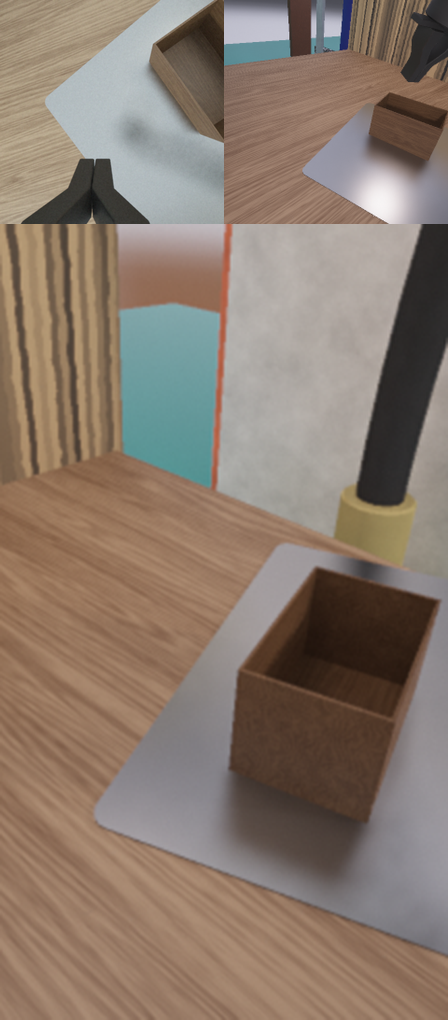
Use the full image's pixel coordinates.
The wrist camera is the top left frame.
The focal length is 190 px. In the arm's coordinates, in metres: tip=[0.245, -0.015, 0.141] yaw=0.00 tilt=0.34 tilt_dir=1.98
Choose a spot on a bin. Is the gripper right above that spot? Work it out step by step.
Bin: at (196, 68)
Going straight down, the gripper lands at: (121, 134)
Gap right in the image ≈ 0.121 m
Gap up in the image ≈ 0.108 m
Image right, in the arm's axes = (cos(yaw), sin(yaw)) = (cos(0.00), sin(0.00)) = (1.000, 0.000)
Image up, in the arm's axes = (-sin(yaw), cos(yaw)) = (0.000, 1.000)
Move = gap right · image right + gap up · image up = 0.121 · (1.000, 0.000) + 0.108 · (0.000, 1.000) = (0.121, 0.108) m
Goal = tip + move = (0.245, -0.015) + (0.121, 0.108) = (0.366, 0.093) m
Distance to move = √(0.121² + 0.108²) = 0.162 m
Lined up (within 0.02 m)? 0.162 ≥ 0.02, so no
